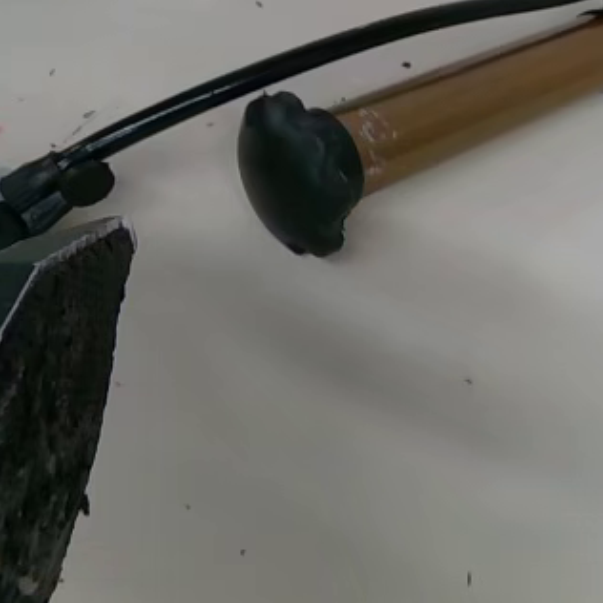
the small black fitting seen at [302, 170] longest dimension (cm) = 5
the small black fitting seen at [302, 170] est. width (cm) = 3
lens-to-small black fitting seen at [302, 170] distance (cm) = 20
